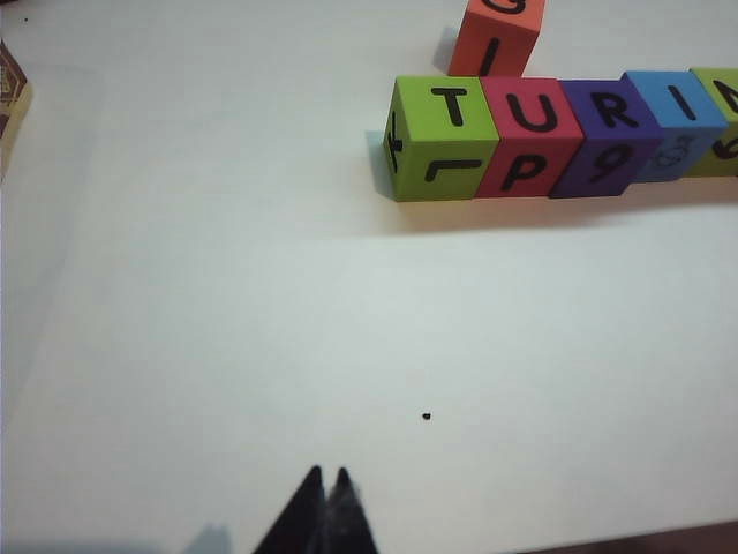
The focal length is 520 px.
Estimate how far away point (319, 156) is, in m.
0.33
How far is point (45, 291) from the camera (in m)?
0.26
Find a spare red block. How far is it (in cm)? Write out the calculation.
Location: (496, 35)
Opposite edges: (458, 38), (537, 38)
Size in the image = 537 - 458 = 79 px
Actual size: about 5.2 cm
Depth = focal length * actual size / size in the image = 520 * 5.2 / 79 = 34.2 cm
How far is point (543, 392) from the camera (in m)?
0.26
